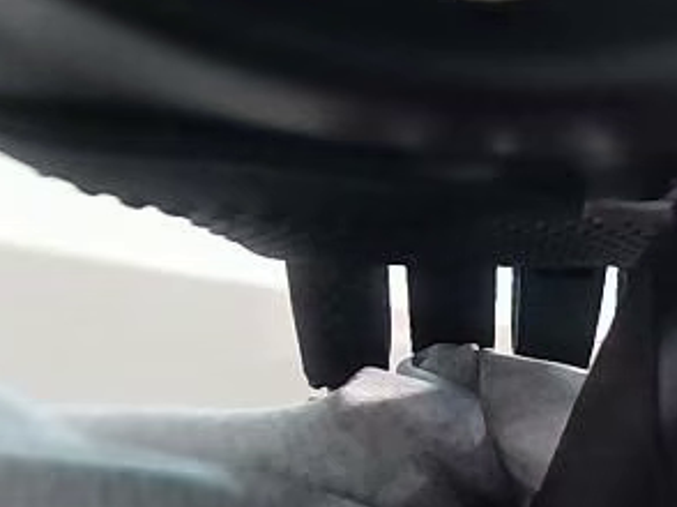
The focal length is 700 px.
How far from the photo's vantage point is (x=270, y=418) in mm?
93

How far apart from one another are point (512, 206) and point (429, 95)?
0.058 feet

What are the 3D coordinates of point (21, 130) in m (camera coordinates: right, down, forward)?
(-0.026, -0.010, 0.073)

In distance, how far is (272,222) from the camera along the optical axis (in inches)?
3.30

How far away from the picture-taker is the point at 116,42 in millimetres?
63

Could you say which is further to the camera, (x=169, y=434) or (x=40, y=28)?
(x=169, y=434)

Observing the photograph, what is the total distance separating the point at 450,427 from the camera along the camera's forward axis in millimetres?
89

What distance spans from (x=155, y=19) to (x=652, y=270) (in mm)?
48

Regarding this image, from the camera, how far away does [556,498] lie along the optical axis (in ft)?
0.237

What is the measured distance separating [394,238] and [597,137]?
0.030m

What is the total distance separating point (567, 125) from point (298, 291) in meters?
0.079

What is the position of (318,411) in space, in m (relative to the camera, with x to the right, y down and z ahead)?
(-0.003, 0.020, 0.093)

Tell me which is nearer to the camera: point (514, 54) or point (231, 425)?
point (514, 54)

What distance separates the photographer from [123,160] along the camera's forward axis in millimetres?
74

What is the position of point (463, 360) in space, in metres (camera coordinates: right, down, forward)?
(0.019, 0.016, 0.108)

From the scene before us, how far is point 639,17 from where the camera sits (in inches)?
2.08

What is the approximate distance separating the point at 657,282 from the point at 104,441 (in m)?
0.065

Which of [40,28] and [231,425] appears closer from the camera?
[40,28]

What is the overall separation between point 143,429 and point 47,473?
0.43 inches

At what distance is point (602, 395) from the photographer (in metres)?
0.069

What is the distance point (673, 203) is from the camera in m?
0.067
